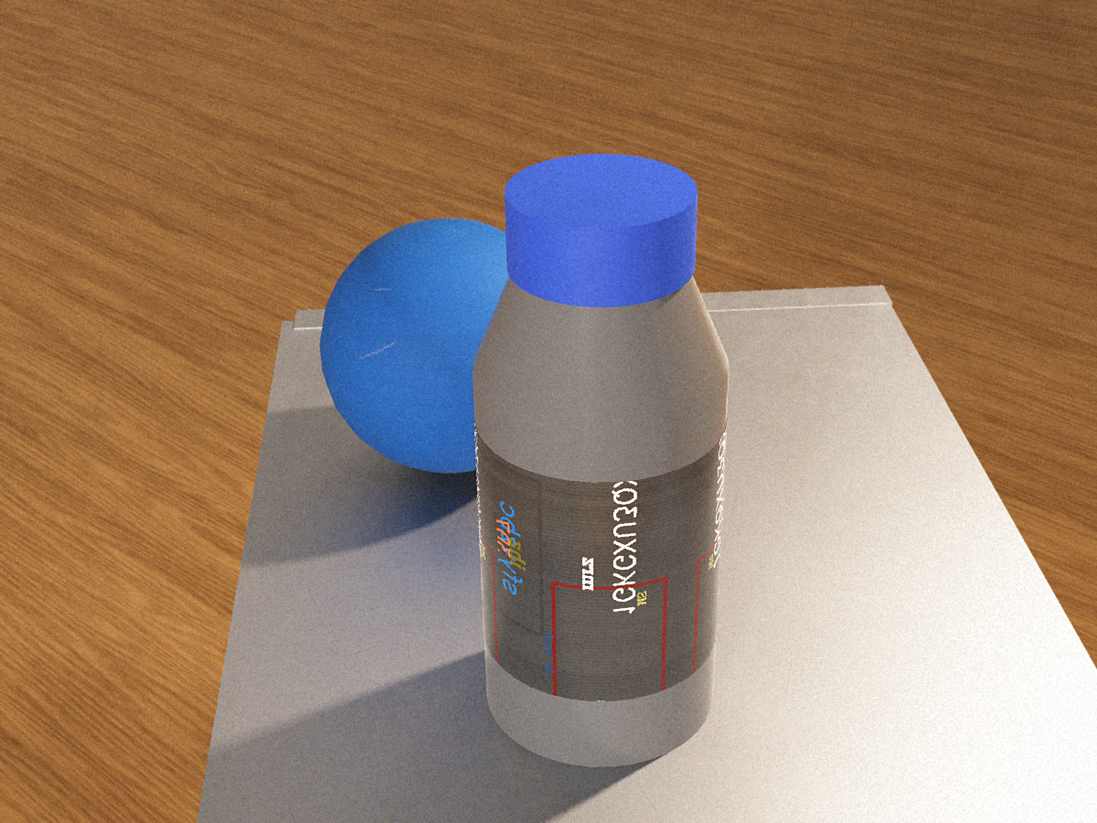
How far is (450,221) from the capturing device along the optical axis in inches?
13.71

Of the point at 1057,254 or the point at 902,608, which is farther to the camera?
the point at 1057,254

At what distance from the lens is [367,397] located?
0.337m

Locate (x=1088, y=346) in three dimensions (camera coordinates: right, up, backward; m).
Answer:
(0.514, 0.062, -1.522)

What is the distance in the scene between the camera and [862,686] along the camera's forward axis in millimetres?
299

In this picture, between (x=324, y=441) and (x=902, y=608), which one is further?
(x=324, y=441)

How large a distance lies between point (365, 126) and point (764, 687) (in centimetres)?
183.8

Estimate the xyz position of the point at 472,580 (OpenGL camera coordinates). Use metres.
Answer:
(-0.016, -0.035, -0.329)

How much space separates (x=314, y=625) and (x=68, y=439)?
1.146 metres

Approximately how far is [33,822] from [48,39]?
1.686 m

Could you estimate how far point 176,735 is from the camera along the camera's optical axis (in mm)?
1067

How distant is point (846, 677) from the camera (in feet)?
0.988

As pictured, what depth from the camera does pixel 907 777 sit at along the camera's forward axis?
278 mm

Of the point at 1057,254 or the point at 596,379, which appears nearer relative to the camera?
the point at 596,379

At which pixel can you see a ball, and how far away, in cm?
(414, 339), 33.0 cm

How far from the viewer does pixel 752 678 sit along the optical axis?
0.988ft

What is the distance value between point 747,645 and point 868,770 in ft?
0.128

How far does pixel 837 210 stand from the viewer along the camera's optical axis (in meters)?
1.809
